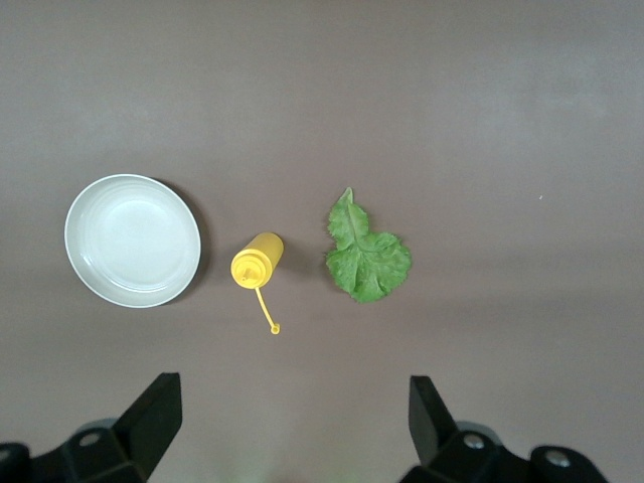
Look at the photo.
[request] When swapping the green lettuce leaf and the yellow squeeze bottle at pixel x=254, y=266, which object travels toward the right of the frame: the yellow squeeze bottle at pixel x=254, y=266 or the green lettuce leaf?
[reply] the yellow squeeze bottle
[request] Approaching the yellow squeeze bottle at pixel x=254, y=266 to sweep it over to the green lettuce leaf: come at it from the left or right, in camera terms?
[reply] left
